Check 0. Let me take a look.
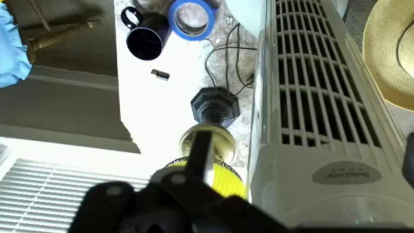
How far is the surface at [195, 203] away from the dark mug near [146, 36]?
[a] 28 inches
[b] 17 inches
a
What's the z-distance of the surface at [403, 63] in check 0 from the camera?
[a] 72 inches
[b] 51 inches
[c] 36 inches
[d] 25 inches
d
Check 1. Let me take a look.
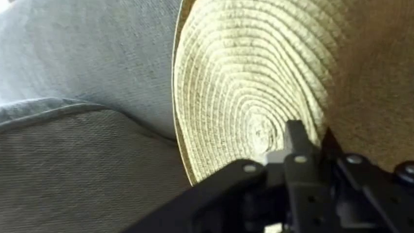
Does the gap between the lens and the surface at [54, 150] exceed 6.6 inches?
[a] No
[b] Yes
b
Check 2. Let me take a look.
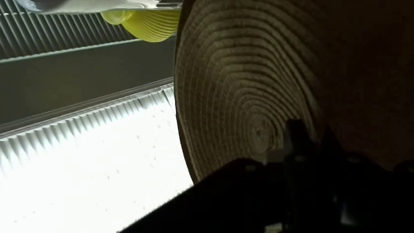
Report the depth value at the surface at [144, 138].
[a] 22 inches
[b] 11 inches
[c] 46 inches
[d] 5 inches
c
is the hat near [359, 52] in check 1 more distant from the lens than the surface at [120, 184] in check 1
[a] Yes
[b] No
b
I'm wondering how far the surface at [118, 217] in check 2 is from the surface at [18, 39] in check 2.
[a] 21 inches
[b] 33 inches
a
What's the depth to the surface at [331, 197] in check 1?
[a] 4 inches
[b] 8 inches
a
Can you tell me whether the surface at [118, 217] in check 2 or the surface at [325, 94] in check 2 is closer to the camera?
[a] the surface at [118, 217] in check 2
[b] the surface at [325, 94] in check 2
b
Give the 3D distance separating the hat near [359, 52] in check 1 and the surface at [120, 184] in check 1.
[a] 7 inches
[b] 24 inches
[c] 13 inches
c
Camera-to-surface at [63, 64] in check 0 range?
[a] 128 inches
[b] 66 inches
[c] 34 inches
b
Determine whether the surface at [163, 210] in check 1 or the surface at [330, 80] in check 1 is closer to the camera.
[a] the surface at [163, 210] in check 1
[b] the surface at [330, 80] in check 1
a
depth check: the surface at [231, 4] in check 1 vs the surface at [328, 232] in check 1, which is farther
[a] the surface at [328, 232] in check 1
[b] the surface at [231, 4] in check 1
b
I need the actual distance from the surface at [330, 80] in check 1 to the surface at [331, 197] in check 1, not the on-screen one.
3 inches
